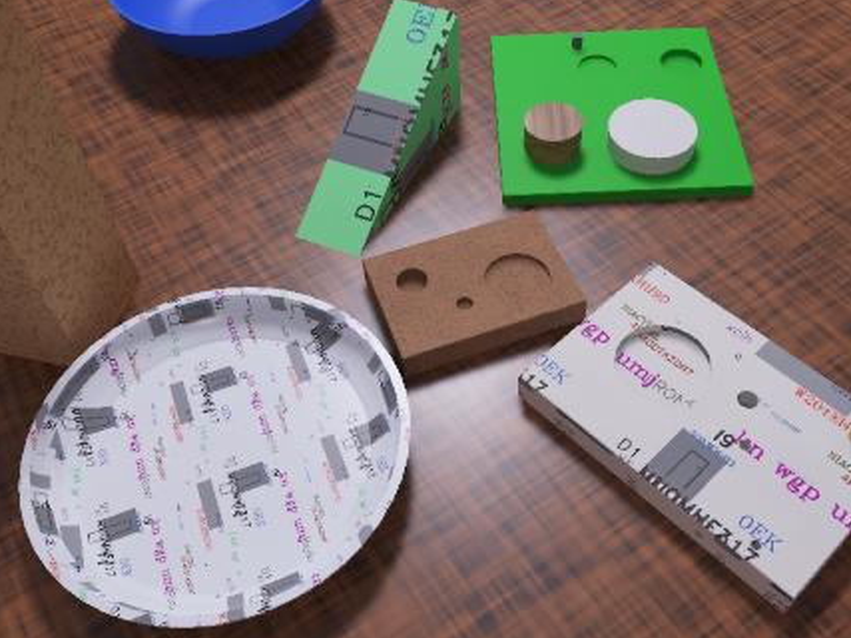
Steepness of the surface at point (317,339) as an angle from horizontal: 37 deg
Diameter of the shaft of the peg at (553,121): 34 millimetres
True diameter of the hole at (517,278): 35 millimetres
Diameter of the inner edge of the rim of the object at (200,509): 167 millimetres
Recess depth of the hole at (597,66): 3 millimetres
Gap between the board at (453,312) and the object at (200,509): 8 millimetres
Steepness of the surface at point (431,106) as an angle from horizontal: 89 deg
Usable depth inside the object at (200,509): 17 millimetres
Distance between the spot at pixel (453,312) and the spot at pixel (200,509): 154 millimetres
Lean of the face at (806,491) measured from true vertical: 90 deg
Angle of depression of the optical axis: 52 deg
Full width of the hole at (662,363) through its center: 47 millimetres
